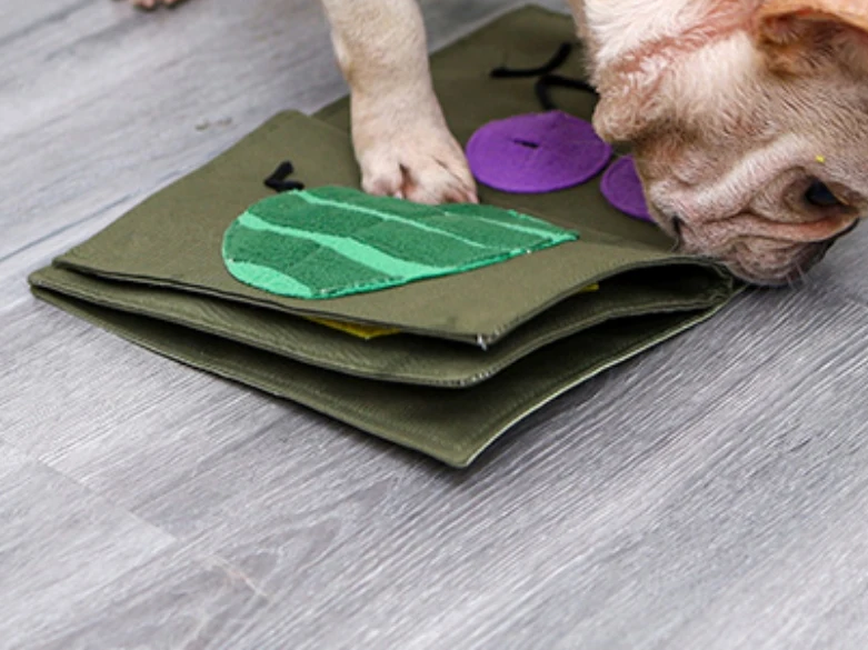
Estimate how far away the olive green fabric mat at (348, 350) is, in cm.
122.9
